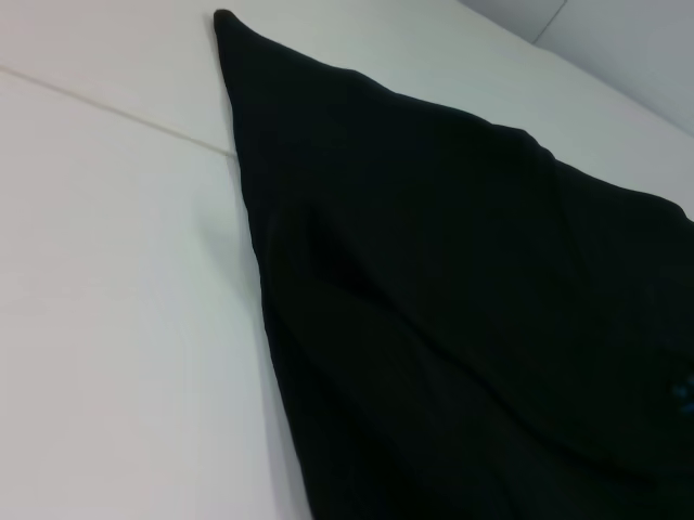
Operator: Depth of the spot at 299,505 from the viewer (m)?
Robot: ~0.200 meters
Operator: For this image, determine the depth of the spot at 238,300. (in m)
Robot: ~0.249 meters
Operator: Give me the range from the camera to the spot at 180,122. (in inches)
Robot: ~12.4 inches
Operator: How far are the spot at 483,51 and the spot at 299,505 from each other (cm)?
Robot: ~63.9 centimeters
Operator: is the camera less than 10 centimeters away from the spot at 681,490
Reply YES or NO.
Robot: NO
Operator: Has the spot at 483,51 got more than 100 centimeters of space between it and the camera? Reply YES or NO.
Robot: NO
